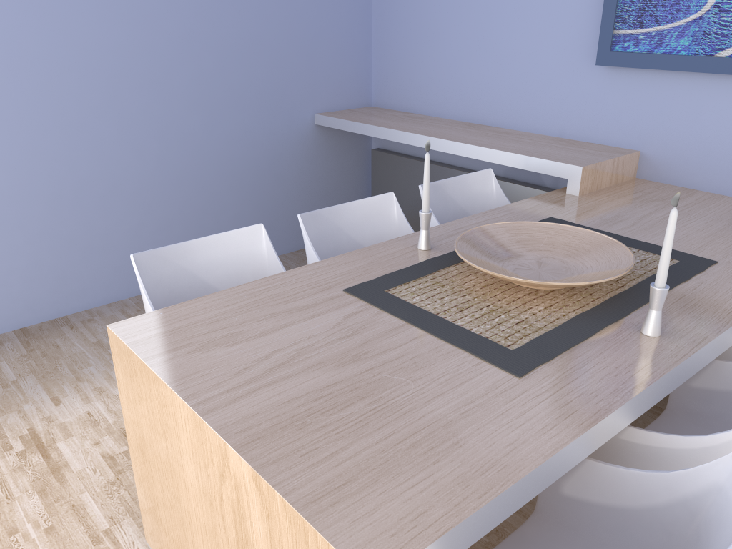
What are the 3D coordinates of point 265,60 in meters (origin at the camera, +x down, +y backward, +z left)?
(-1.19, -3.51, 0.56)

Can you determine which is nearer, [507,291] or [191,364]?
[191,364]

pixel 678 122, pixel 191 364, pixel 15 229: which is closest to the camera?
pixel 191 364

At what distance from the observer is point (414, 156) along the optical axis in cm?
392

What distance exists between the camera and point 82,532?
6.19 ft

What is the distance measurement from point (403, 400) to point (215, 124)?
8.46 ft

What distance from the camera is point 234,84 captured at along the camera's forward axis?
135 inches

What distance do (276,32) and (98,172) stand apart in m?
1.24

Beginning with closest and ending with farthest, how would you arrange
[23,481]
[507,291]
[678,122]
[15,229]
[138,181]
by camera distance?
1. [507,291]
2. [23,481]
3. [678,122]
4. [15,229]
5. [138,181]

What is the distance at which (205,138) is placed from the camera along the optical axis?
3.42 metres

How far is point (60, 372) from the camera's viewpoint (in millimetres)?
2715

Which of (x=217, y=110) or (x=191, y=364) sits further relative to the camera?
(x=217, y=110)

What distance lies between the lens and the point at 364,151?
4176mm

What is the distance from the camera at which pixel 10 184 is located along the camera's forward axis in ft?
9.41

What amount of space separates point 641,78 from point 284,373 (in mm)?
2212

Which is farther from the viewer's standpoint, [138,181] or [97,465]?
[138,181]

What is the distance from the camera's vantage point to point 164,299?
6.24 feet

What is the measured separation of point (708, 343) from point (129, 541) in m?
1.65

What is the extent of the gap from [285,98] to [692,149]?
7.05 ft

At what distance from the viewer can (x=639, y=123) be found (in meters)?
2.79

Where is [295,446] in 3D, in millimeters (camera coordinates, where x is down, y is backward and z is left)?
(306, -1128, 125)

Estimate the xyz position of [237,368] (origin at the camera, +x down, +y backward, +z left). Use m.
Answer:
(0.20, -1.37, 0.28)

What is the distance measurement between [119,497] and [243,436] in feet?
3.65
